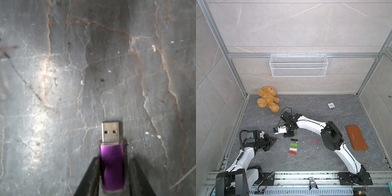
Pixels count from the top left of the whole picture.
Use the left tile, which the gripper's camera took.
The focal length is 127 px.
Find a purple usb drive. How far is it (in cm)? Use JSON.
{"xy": [113, 165], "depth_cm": 9.1}
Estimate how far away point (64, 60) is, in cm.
9.4
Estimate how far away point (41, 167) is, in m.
0.096
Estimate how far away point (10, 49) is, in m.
0.092
